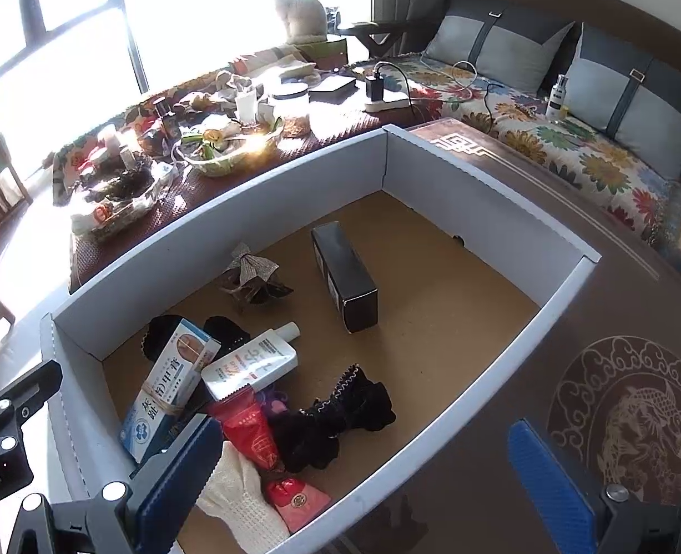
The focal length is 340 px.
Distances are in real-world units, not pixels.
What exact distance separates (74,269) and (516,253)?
0.788m

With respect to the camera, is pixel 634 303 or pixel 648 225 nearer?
pixel 634 303

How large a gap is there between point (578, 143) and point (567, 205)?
1.764 feet

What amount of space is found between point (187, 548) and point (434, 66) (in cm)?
159.8

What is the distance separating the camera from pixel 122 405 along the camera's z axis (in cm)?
29.5

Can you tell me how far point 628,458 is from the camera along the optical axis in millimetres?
218

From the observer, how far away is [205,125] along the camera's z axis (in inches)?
26.69

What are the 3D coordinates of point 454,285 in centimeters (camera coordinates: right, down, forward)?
(12.6, 0.8, 36.6)

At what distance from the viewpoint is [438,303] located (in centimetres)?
35.2

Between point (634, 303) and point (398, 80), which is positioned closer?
point (634, 303)

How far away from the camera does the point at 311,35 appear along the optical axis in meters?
1.263

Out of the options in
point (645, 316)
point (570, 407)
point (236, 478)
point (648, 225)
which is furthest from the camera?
point (648, 225)

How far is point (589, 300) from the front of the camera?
0.349 metres

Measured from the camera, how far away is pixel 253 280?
32.3 cm

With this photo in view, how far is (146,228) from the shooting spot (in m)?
0.603

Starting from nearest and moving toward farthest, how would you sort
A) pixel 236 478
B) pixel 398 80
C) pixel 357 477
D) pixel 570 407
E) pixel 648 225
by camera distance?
pixel 236 478
pixel 357 477
pixel 570 407
pixel 648 225
pixel 398 80

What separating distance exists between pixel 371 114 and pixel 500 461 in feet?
2.782

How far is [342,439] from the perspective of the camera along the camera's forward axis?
10.52 inches

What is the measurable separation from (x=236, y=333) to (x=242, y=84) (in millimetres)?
1019

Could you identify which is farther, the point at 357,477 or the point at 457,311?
the point at 457,311

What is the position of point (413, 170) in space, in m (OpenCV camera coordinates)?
(0.091, -0.137, 0.415)

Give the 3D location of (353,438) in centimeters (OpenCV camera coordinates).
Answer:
(1.0, 13.6, 26.8)

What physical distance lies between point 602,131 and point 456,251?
1.028m
